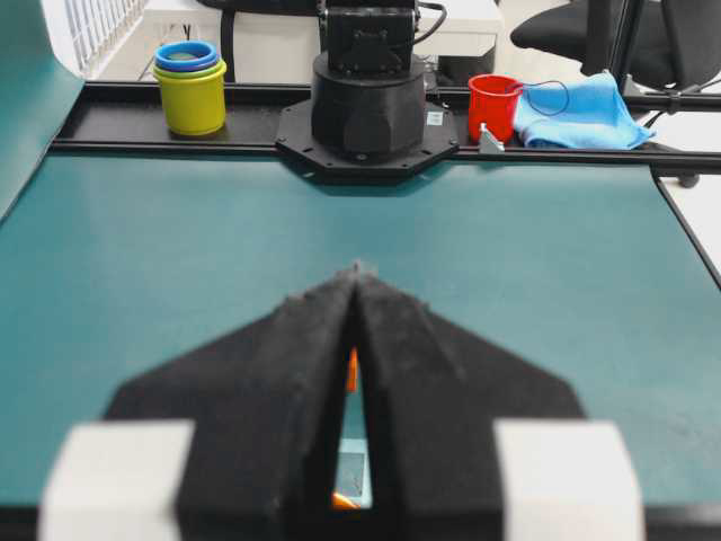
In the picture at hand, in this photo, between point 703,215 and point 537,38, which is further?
point 537,38

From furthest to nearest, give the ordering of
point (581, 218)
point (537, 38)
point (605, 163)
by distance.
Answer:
point (537, 38) → point (605, 163) → point (581, 218)

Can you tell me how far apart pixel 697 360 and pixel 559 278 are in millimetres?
126

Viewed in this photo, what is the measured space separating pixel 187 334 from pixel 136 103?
47.0cm

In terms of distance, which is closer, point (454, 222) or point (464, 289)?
point (464, 289)

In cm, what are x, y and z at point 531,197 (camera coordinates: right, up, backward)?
(18.2, 6.7, -71.1)

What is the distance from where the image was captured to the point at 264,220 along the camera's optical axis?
2.195ft

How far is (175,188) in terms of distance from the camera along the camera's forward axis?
0.722 meters

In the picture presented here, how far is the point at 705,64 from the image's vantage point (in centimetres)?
169.3

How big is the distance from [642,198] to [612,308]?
20.1 cm

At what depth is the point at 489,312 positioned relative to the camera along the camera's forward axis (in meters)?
0.554

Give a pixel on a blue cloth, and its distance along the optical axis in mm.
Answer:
(580,112), 841 mm

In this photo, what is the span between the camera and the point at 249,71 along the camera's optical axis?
1543mm

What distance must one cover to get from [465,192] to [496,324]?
0.697ft

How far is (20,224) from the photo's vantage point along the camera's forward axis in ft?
2.166

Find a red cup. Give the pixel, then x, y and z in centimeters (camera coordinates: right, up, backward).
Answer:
(495, 104), at (15.9, 17.4, -77.6)

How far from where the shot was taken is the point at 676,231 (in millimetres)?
659

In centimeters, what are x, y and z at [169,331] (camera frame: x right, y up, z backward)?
(-13.2, -4.9, -53.1)

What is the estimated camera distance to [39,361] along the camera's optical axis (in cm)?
50.3
